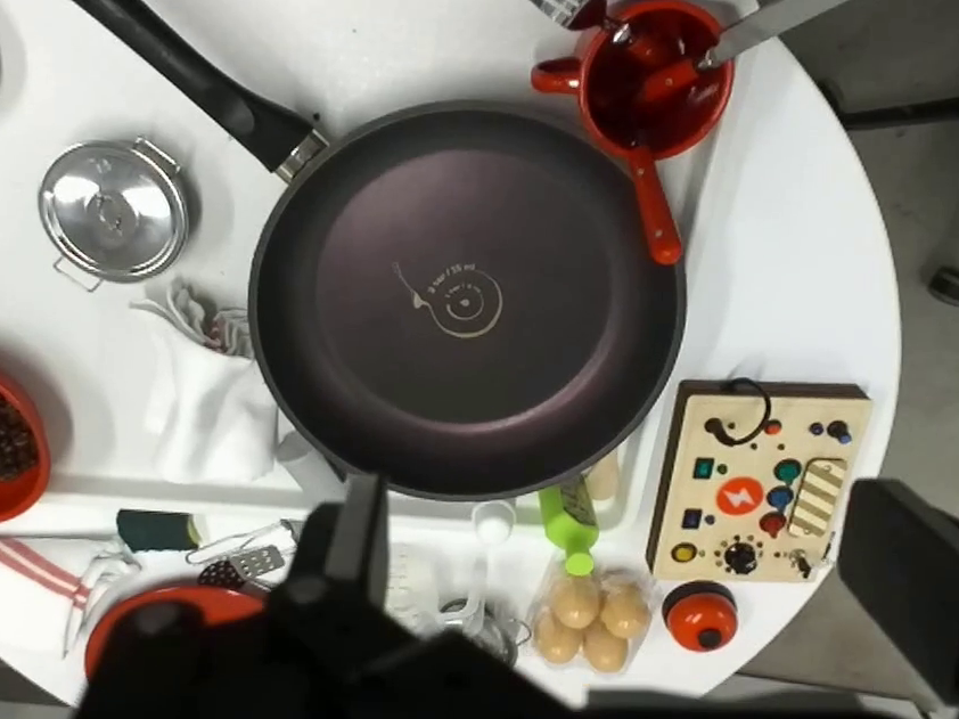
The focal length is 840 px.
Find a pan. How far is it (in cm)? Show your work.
Location: (470, 305)
Edges: (301, 433), (394, 113)
Span in pixels = √((394 - 301)² + (433 - 113)²) = 333 px
Physical span ≈ 24.7 cm
Distance from the camera = focal length · physical span / span in pixels = 840 · 24.7 / 333 = 62.3 cm
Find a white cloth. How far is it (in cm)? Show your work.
Location: (10, 590)
Edges: (21, 648), (24, 539)
Span in pixels = √((24 - 21)² + (648 - 539)²) = 109 px
Physical span ≈ 10.6 cm
Distance from the camera = focal length · physical span / span in pixels = 840 · 10.6 / 109 = 81.7 cm
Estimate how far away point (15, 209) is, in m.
0.620
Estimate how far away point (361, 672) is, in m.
0.094
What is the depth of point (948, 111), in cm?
118.6
